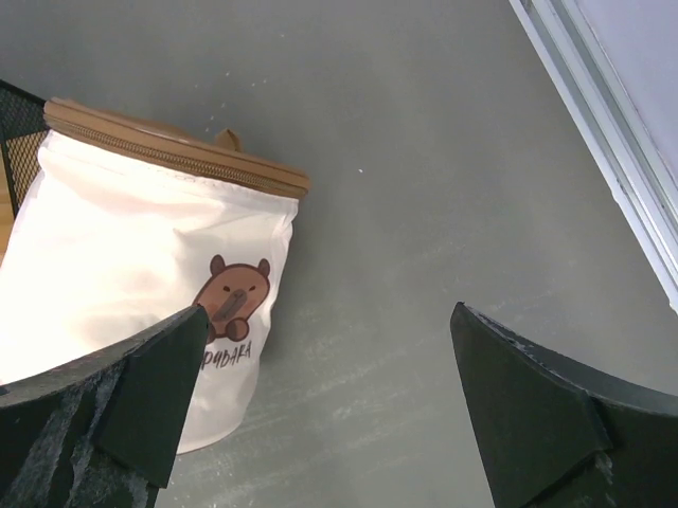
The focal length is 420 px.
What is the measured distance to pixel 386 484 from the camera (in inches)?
13.92

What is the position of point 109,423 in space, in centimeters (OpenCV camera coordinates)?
(-4.8, 3.5, 8.6)

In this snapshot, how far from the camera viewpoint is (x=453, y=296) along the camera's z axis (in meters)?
0.346

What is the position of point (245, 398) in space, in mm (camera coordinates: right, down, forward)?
(-62, 93, 273)

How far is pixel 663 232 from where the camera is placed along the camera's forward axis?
0.330 m

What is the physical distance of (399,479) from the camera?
0.352 meters

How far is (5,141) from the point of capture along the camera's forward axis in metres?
0.289

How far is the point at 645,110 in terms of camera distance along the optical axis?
1.069ft

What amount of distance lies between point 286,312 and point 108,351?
26.2 centimetres

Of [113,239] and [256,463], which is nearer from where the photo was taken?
[113,239]

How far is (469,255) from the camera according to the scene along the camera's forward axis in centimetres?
34.4

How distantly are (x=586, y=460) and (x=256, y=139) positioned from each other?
34.2cm

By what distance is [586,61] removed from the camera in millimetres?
333

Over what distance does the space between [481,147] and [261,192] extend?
203 millimetres

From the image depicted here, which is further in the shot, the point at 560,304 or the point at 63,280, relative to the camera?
the point at 560,304

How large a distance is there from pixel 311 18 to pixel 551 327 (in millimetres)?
330

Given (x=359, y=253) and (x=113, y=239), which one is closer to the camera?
(x=113, y=239)

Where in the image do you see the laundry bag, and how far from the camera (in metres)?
(138,243), 0.206 metres
